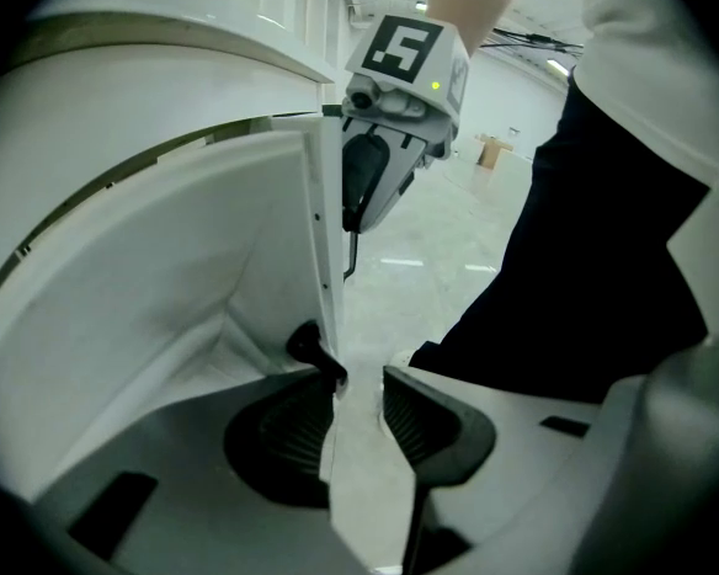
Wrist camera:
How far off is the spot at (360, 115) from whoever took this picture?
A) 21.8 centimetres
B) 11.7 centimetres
B) 11.7 centimetres
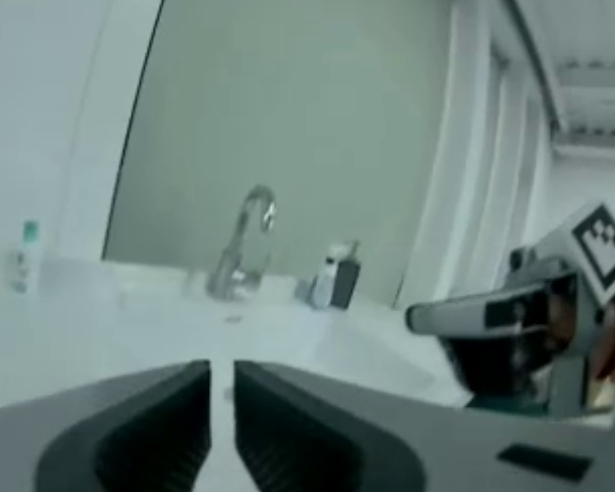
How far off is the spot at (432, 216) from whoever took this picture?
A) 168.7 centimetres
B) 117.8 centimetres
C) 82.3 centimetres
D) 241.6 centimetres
A) 168.7 centimetres
